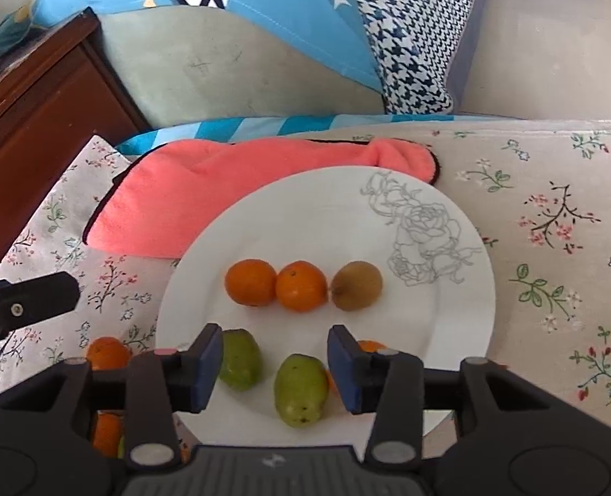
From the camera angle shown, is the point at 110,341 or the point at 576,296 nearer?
the point at 576,296

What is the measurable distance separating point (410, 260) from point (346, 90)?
19.8 centimetres

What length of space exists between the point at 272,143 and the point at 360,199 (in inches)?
3.82

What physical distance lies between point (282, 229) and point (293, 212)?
0.01 meters

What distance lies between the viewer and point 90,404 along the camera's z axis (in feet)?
0.24

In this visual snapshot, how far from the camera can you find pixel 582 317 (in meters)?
0.19

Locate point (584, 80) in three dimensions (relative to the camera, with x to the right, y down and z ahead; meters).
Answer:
(0.678, -0.390, 0.754)

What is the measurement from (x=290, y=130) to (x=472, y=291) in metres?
0.25

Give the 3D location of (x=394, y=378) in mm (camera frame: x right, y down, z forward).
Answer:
(19, 28, 84)

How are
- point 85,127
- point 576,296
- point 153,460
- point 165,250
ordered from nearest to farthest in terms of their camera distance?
point 153,460 < point 576,296 < point 165,250 < point 85,127

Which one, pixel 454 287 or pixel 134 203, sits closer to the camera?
pixel 454 287

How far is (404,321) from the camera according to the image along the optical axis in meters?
0.22

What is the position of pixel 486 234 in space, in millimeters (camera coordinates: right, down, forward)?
(115, -8, 242)

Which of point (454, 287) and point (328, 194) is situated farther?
point (328, 194)

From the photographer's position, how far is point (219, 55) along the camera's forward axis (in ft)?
1.23

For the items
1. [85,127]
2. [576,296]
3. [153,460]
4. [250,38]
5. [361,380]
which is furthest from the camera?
[85,127]

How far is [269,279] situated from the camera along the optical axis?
240 millimetres

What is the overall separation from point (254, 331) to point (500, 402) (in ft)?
0.61

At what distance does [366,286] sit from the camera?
216mm

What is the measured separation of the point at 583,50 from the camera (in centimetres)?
82.1

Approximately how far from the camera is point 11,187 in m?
0.36

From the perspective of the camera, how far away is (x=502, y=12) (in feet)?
3.41

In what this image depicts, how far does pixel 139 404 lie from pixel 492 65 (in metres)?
1.08
